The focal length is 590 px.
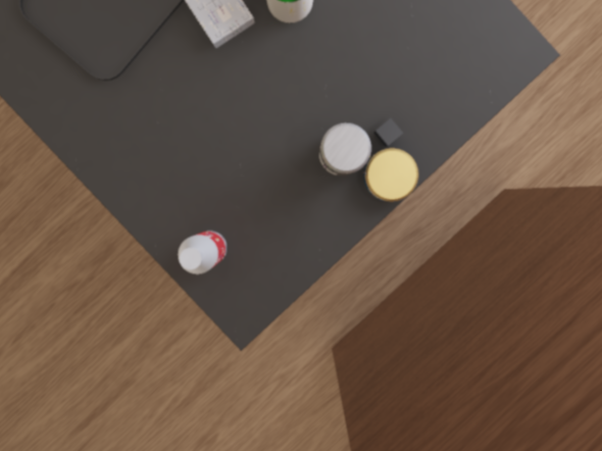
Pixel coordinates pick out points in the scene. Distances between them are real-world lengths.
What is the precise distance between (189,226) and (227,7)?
0.358 m

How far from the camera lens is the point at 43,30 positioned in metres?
0.971

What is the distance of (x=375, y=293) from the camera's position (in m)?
1.891

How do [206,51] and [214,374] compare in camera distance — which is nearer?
[206,51]

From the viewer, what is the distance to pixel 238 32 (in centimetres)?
96.5

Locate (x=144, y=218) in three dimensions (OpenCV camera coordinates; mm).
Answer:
(-261, -11, 989)

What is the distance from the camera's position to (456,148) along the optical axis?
0.981 m

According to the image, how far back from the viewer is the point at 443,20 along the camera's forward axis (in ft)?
3.185

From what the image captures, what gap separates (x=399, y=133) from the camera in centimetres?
94.9

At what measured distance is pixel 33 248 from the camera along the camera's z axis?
1888 mm

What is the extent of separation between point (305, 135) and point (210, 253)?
0.265 metres

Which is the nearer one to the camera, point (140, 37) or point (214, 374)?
point (140, 37)

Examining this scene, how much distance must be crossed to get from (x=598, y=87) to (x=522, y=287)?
1.038 metres

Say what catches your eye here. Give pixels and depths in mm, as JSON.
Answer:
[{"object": "box", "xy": [219, 10], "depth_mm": 941}, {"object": "cube", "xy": [388, 133], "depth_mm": 949}, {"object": "can", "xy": [344, 149], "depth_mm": 873}]

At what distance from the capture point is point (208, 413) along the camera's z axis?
6.274ft

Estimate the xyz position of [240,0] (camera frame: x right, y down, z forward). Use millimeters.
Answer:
(-97, -359, 941)

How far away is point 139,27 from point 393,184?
0.489 meters

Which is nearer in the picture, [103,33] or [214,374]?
[103,33]
